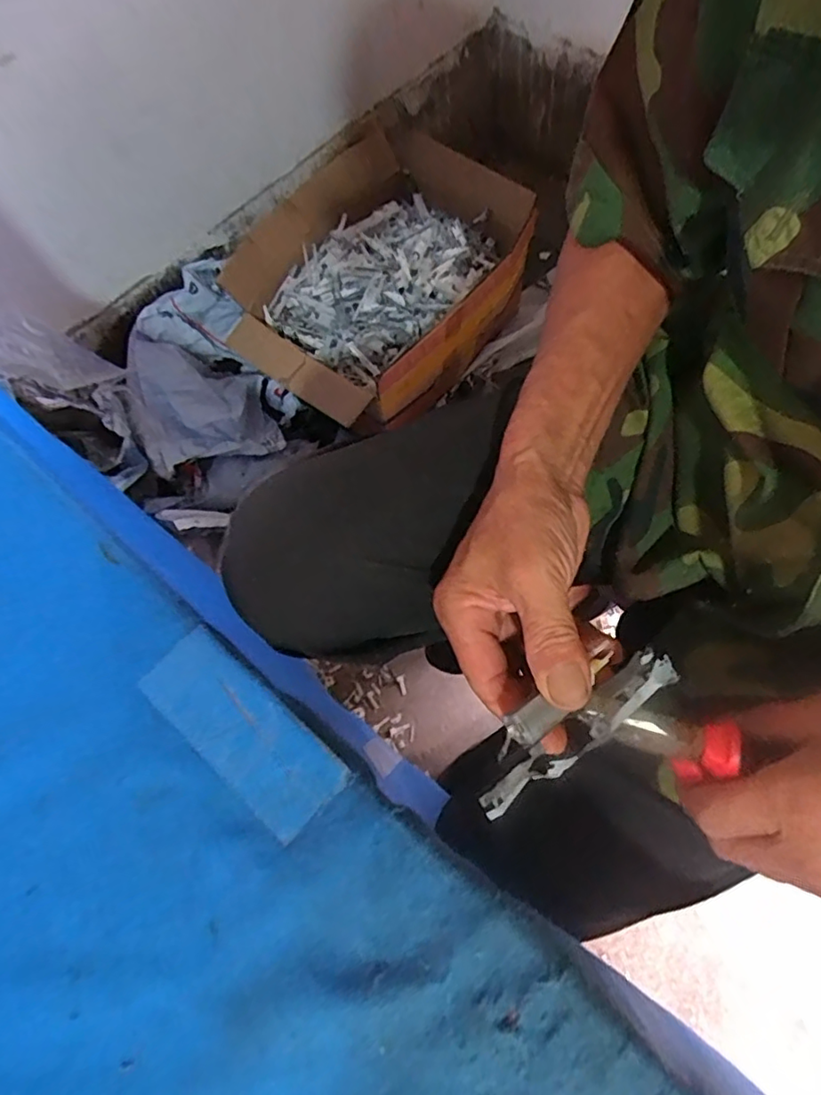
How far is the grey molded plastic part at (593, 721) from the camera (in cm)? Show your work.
Endpoints: (486, 817), (669, 660)
True size ≈ 11.0 cm
Size in the image = √((669 − 486)² + (817 − 660)²) = 241 px
Focal length ≈ 570 px
Depth = focal length × true size / size in the image = 570 × 11.0 / 241 = 26.0 cm
